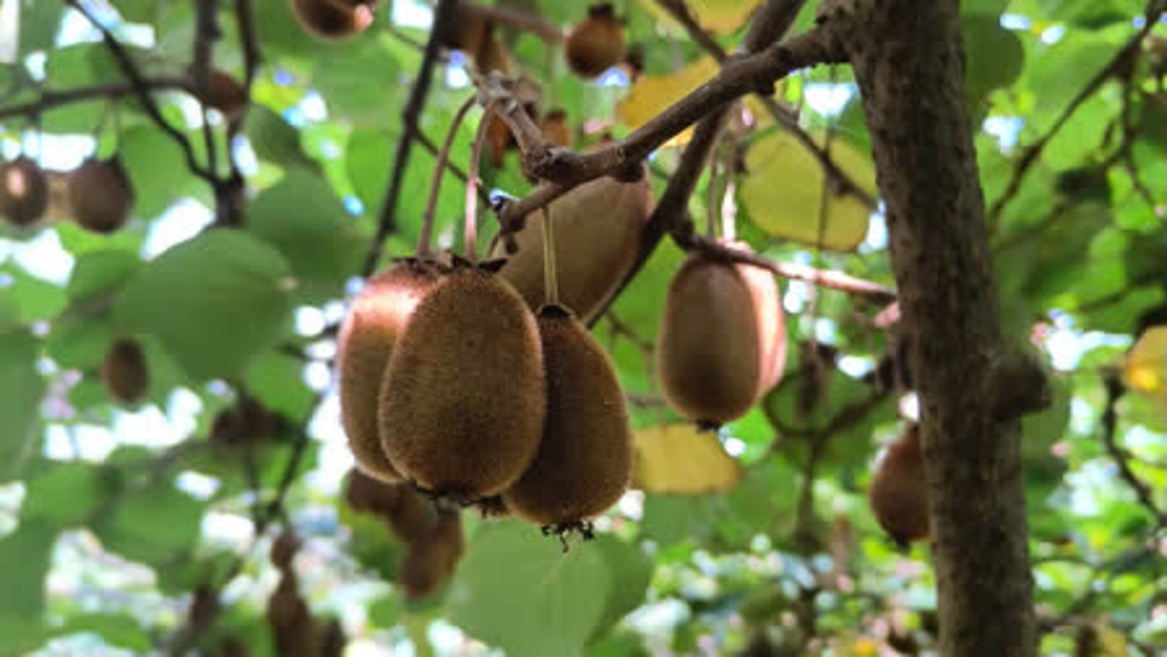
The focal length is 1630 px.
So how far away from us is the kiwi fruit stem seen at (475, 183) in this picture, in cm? about 48.5 centimetres
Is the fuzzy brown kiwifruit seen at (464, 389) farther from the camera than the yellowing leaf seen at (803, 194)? no
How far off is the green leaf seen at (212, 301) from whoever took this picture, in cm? about 73.4 centimetres
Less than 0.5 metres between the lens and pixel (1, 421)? no
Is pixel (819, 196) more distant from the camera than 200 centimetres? no
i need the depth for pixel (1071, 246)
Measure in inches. about 30.4 inches
